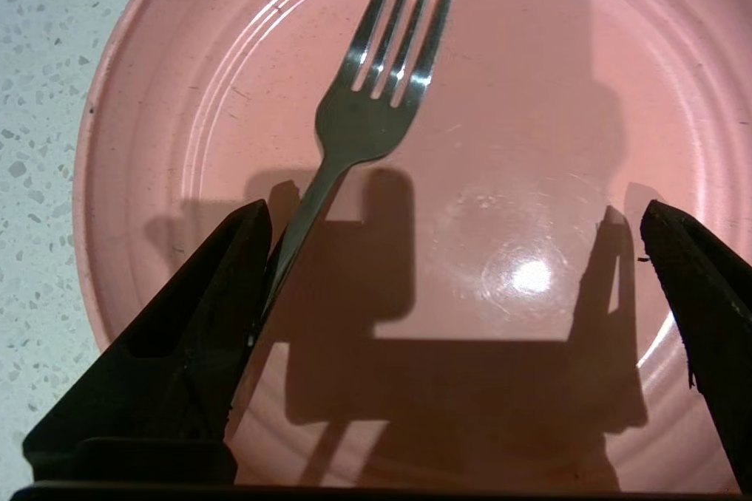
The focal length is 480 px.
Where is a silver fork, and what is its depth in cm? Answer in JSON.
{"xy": [361, 125], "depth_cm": 13.3}
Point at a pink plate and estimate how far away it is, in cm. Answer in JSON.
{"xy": [469, 359], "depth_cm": 13.0}
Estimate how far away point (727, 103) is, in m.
0.12
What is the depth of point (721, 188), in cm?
12.4
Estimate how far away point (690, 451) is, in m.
0.12
